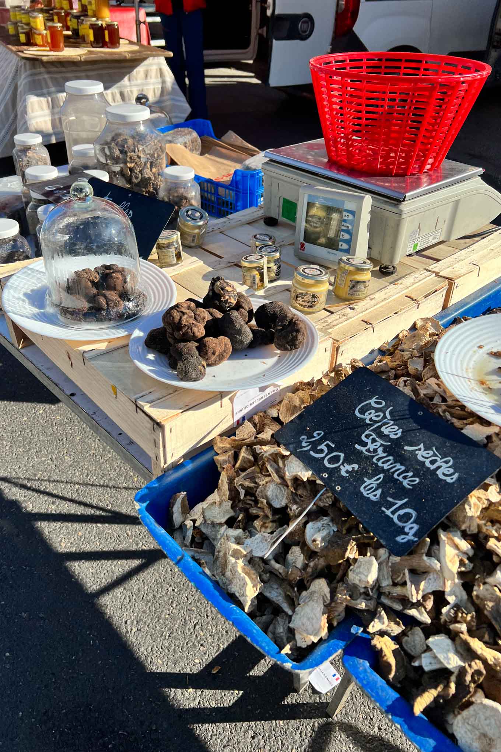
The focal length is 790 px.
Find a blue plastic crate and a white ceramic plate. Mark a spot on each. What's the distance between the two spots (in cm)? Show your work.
Blue plastic crate: pixel (158, 527), depth ~ 107.2 cm
White ceramic plate: pixel (234, 367), depth ~ 116.7 cm
Gap across the image ~ 24.0 cm
Depth gap = 116.7 - 107.2 = 9.5 cm
Total distance = sqrt(gap across the image**2 + depth gap**2) = sqrt(24.0**2 + 9.5**2) = 25.8 cm
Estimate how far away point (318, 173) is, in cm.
148.5
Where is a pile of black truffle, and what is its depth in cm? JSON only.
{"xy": [221, 329], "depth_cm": 117.0}
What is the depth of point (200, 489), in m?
1.180
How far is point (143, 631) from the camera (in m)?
1.528
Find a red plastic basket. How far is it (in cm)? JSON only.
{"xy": [393, 107], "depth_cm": 137.0}
